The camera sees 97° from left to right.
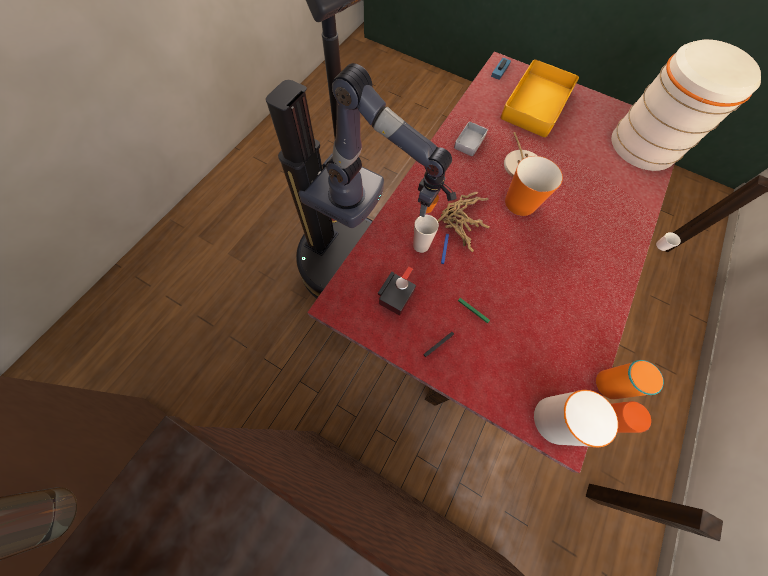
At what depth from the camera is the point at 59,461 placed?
93.5 cm

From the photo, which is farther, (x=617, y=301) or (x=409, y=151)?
(x=617, y=301)

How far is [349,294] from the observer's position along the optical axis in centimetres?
141.9

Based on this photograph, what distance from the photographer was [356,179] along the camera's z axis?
1.419m

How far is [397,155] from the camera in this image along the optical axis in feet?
8.869

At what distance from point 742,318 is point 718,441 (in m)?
0.764

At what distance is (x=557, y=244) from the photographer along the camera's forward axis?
61.04 inches

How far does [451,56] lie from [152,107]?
2388mm

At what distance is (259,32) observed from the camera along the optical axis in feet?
7.760

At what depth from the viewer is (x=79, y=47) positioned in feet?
5.116

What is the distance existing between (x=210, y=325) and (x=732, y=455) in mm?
2860

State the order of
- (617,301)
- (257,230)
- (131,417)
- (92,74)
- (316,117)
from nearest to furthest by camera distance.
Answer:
1. (617,301)
2. (131,417)
3. (92,74)
4. (257,230)
5. (316,117)

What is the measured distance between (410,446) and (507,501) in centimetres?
56.9

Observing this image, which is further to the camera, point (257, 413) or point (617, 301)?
point (257, 413)

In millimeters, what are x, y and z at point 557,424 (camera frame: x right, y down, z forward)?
(558, 439, 1099)

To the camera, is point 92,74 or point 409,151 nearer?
point 409,151

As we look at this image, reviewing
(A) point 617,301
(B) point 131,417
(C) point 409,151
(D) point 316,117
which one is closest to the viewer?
(C) point 409,151

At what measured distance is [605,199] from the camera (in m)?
1.661

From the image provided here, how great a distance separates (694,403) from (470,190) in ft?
6.056

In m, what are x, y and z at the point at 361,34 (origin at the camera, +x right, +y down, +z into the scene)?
(-0.216, -2.436, 3.282)

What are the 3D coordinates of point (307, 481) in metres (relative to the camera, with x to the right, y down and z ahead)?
(-0.164, 0.414, 0.730)

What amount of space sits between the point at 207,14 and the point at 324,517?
2.610 m

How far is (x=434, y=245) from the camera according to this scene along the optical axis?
1526 millimetres
